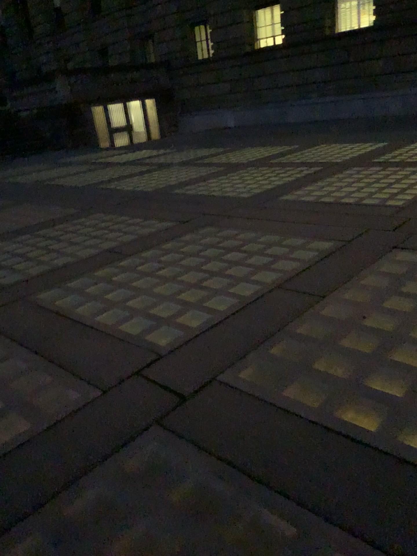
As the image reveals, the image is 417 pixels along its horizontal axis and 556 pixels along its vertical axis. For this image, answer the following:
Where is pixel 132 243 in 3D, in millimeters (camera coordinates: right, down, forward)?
(-780, -298, 4812)

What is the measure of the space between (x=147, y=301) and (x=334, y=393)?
1659 mm

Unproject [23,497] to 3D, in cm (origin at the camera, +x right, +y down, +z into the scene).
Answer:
(-69, 85, 175)

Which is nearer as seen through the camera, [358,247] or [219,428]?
[219,428]

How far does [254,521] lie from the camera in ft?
5.11

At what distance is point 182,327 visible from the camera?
2.94m

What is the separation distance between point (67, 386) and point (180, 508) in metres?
1.06

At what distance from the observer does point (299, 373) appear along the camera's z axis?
232cm

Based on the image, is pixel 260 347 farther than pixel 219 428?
Yes

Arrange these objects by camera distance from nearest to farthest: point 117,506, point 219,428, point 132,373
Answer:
point 117,506
point 219,428
point 132,373

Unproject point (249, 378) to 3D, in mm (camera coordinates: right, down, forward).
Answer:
(213, 535, 2336)

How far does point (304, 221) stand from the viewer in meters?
4.80

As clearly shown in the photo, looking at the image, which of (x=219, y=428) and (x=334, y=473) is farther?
(x=219, y=428)

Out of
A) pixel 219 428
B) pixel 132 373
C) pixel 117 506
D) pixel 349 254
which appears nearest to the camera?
pixel 117 506

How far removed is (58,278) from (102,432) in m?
2.31

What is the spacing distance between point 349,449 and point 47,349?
1.89 meters

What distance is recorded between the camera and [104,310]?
333 cm

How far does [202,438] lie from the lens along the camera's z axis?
195 centimetres

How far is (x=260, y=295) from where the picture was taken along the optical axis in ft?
10.7

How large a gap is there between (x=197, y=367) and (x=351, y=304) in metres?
1.12

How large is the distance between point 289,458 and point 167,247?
3.00 meters

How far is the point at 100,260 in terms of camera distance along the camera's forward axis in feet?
14.5

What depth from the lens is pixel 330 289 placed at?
321cm
